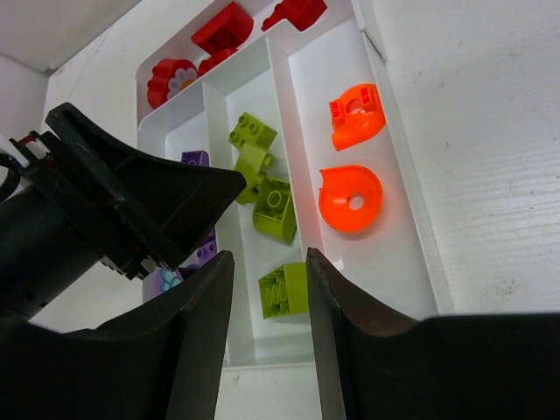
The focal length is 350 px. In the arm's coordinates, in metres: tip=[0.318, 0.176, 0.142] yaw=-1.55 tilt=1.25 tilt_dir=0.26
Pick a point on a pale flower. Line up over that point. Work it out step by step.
Pale flower: at (166, 278)
Going straight down, the gripper lands at: (373, 279)
Error right in the picture ≈ -0.184 m
Error up in the picture ≈ 0.011 m
Picture right, in the arm's axes = (cos(yaw), sin(yaw)) = (cos(-1.55), sin(-1.55)) = (0.021, -1.000)
Picture up, in the arm's axes = (-sin(yaw), cos(yaw)) = (1.000, 0.021)
Move = error right · picture right + error up · picture up = -0.184 · (0.021, -1.000) + 0.011 · (1.000, 0.021) = (0.007, 0.184) m
Goal = tip + move = (0.318, 0.176) + (0.007, 0.184) = (0.325, 0.360) m
Length of the move = √(0.007² + 0.184²) = 0.184 m
Lined up before the move (within 0.02 m)? 0.184 ≥ 0.02, so no
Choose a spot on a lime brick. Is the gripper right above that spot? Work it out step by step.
Lime brick: at (285, 289)
Going straight down, the gripper lands at: (373, 279)
Error right in the picture ≈ -0.046 m
Error up in the picture ≈ -0.006 m
Picture right, in the arm's axes = (cos(yaw), sin(yaw)) = (cos(-1.55), sin(-1.55)) = (0.021, -1.000)
Picture up, in the arm's axes = (-sin(yaw), cos(yaw)) = (1.000, 0.021)
Move = error right · picture right + error up · picture up = -0.046 · (0.021, -1.000) + (-0.006) · (1.000, 0.021) = (-0.007, 0.046) m
Goal = tip + move = (0.318, 0.176) + (-0.007, 0.046) = (0.311, 0.222) m
Length of the move = √((-0.007)² + 0.046²) = 0.047 m
Lined up (within 0.02 m)? 0.047 ≥ 0.02, so no
